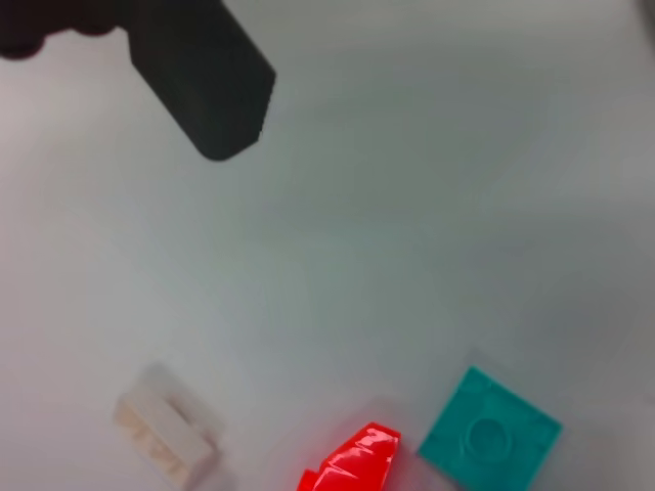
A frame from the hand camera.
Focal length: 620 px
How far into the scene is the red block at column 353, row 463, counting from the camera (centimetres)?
Approximately 17.6 centimetres

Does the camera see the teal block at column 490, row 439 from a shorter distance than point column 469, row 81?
Yep

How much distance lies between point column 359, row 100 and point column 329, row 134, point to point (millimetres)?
Approximately 18 millimetres

